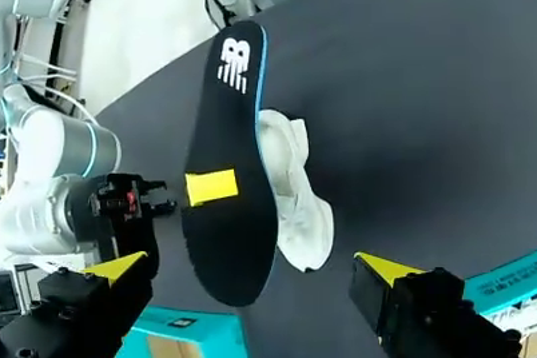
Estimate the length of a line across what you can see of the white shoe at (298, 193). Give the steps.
True size ≈ 26.6 cm
Edge pixels: (284, 117), (312, 269)
Apparent size = √((312 - 284)² + (269 - 117)²) = 155 px
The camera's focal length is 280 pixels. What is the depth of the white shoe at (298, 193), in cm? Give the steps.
Depth = focal length · true size / apparent size = 280 · 26.6 / 155 = 48.1 cm
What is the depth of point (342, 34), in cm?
50.8
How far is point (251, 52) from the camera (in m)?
0.232
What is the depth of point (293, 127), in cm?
50.7
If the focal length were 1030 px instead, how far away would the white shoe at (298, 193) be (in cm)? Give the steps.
Depth = focal length · true size / apparent size = 1030 · 26.6 / 155 = 176.8 cm
